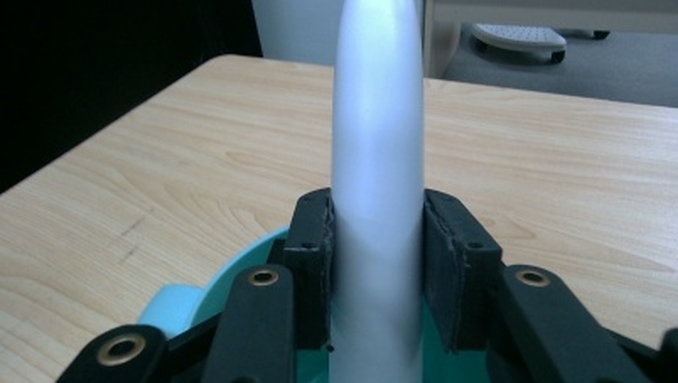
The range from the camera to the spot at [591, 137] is 0.293 m.
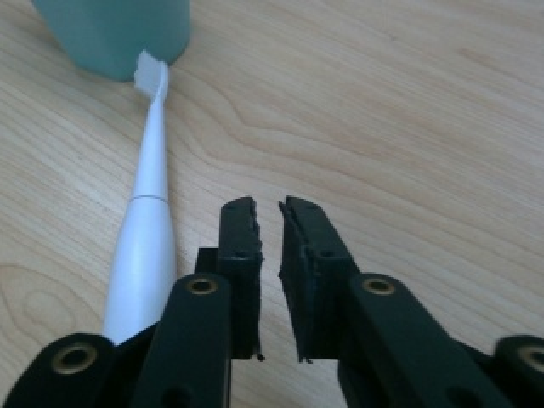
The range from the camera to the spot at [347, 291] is 0.072 m.
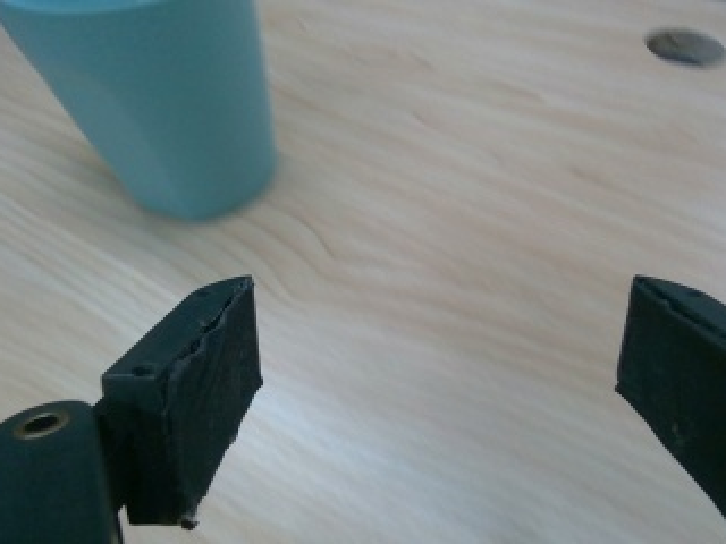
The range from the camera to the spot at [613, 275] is 0.200 m.
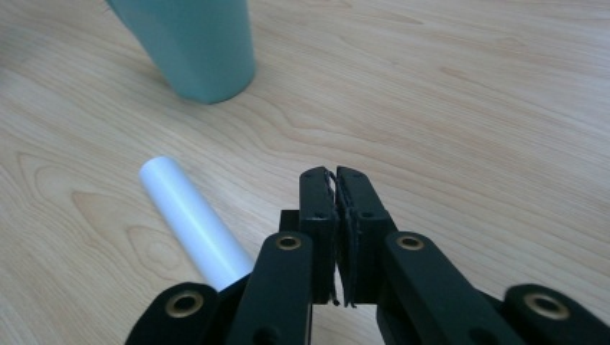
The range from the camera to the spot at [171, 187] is 0.186 m.
